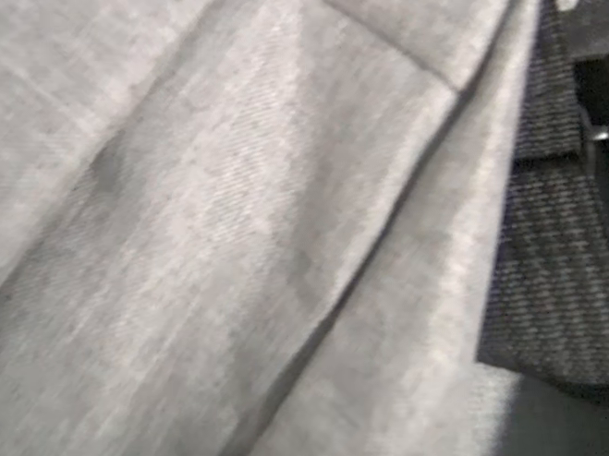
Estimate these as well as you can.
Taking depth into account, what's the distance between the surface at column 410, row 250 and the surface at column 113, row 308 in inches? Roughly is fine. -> ~2 in
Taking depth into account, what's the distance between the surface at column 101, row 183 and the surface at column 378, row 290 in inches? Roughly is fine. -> ~2 in
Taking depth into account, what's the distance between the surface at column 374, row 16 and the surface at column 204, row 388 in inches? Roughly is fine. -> ~3 in
